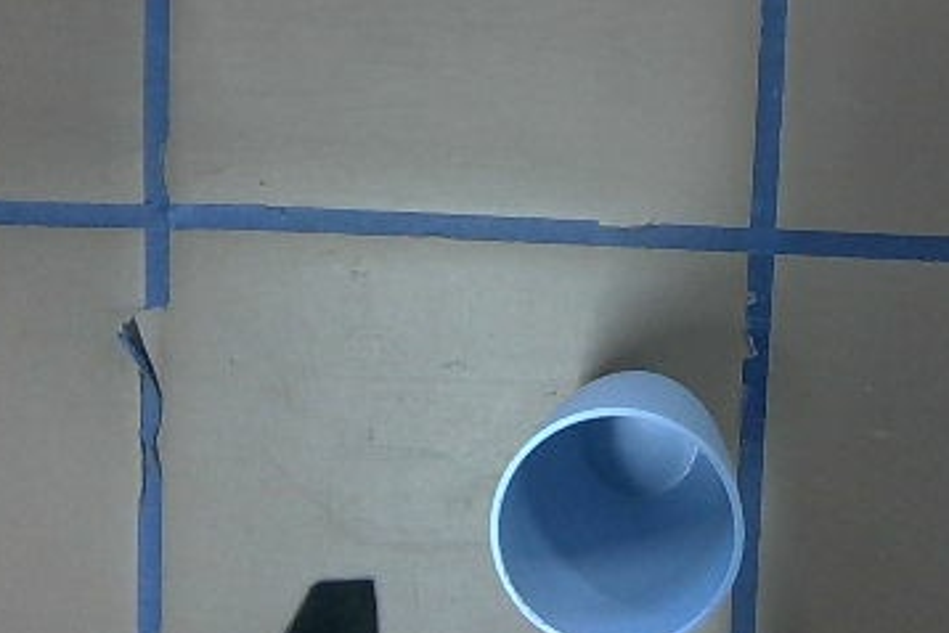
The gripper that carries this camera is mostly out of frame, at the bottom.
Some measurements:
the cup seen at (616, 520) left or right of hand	left
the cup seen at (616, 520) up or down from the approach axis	down
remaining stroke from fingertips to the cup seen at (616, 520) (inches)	11.8
